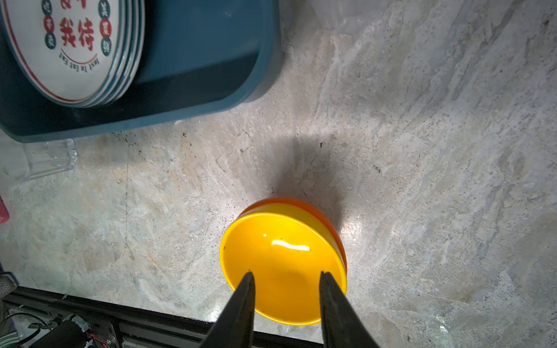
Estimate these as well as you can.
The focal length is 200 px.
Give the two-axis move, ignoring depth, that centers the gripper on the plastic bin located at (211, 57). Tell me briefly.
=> Slide 0.078 meters to the left and 0.095 meters up.
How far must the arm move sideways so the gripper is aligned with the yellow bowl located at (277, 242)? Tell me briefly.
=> My estimate is 0.007 meters to the left.
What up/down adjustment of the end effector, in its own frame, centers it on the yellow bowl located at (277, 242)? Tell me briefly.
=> Move 0.068 meters down.
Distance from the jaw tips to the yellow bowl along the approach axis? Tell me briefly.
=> Close to 0.092 meters.
